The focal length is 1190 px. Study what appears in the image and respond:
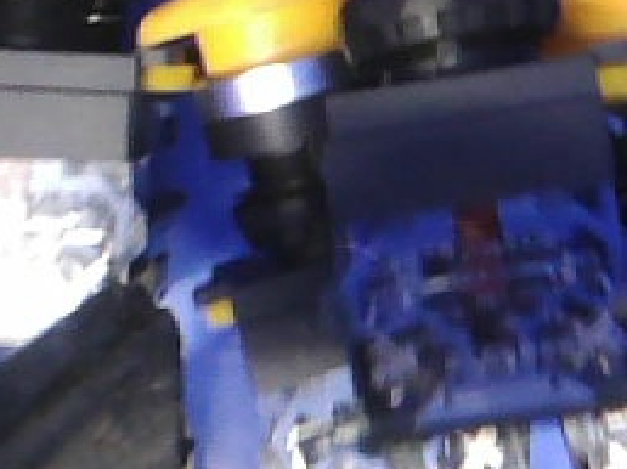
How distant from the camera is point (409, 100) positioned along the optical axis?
5.34 inches

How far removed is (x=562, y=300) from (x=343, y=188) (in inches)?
1.09

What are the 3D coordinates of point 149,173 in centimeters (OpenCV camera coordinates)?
(-2.4, -0.9, 18.0)

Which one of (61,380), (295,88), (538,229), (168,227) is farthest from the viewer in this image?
(168,227)

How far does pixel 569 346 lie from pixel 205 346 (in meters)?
0.078

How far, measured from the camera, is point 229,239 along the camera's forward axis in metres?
0.194

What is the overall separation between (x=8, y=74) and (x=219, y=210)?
0.132ft

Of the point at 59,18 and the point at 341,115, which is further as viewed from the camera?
the point at 59,18

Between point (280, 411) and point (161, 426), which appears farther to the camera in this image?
point (280, 411)

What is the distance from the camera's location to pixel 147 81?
0.169 meters

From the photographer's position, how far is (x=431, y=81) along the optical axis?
135mm

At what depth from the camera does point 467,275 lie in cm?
13.4

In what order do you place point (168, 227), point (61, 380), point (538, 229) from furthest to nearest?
1. point (168, 227)
2. point (538, 229)
3. point (61, 380)

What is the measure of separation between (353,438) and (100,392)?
3.11 inches

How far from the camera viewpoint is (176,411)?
11.1 centimetres

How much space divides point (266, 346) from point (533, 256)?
0.049 m

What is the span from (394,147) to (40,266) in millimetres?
59

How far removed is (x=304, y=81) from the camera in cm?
16.1

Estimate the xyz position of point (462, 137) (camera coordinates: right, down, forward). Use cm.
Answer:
(1.7, -1.1, 13.4)

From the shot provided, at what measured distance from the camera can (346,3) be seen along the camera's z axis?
0.146 meters

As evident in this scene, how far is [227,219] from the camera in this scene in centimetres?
19.3

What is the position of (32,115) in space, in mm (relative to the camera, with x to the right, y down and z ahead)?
(-38, -16, 169)

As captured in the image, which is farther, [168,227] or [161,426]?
[168,227]
